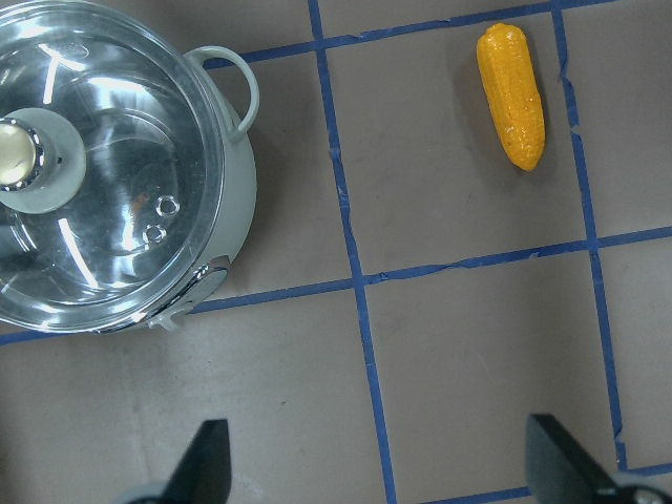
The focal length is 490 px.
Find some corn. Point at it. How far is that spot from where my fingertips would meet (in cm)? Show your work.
Where the fingertips would meet: at (375, 431), depth ≈ 16.0 cm
Corn: at (502, 53), depth ≈ 44.0 cm
Forward = object depth - fingertip depth = 44.0 - 16.0 = 28.0 cm
Right of the fingertips ≈ 13.4 cm
Down from the fingertips ≈ -23.8 cm
Distance = √(forward² + right² + down²) = √(28.0² + 13.4² + (-23.8)²) = 39.1 cm
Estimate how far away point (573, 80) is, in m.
0.476
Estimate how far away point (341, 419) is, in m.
0.489
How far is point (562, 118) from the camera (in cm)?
47.7
